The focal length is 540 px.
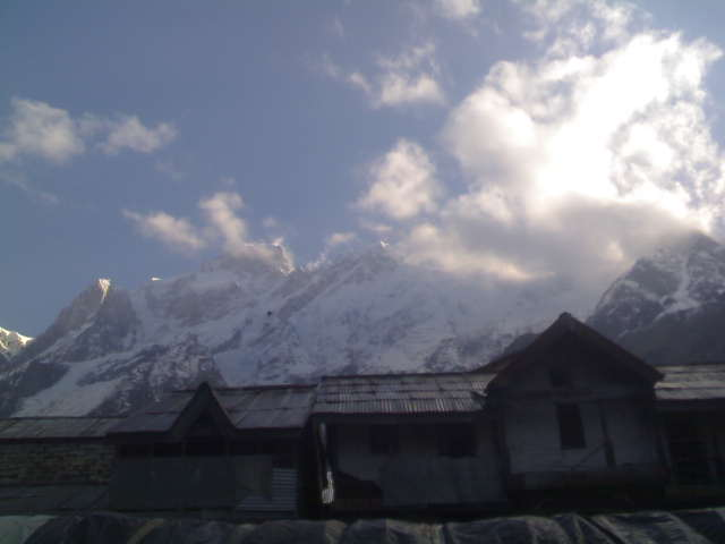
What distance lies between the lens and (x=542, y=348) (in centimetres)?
1830

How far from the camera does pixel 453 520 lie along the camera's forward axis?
17516mm

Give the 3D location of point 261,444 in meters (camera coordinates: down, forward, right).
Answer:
(5.80, 18.16, -3.40)

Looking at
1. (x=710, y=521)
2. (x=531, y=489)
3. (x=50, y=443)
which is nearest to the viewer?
(x=710, y=521)

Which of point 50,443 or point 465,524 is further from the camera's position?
point 50,443

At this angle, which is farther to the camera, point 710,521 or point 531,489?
point 531,489

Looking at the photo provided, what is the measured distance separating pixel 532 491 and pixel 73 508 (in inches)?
652

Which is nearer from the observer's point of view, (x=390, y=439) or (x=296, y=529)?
(x=296, y=529)

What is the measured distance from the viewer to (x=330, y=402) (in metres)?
18.8

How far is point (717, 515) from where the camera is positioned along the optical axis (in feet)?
38.1

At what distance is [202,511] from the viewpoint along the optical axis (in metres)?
17.2

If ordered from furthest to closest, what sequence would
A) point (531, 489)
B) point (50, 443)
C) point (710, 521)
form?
point (50, 443) > point (531, 489) > point (710, 521)

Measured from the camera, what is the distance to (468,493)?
1756 cm

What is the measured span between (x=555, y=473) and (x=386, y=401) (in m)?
5.93

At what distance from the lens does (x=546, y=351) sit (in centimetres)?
1848

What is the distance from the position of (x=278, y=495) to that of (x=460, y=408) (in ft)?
21.5

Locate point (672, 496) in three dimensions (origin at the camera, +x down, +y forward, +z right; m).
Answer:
(7.24, 17.42, 9.98)

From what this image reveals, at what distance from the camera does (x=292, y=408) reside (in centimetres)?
1925

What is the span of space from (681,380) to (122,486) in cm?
1989

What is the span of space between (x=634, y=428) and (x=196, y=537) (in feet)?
47.0

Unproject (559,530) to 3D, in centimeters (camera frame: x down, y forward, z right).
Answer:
(557, 1165, 423)

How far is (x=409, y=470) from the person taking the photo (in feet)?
59.0

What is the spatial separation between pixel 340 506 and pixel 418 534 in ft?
20.4
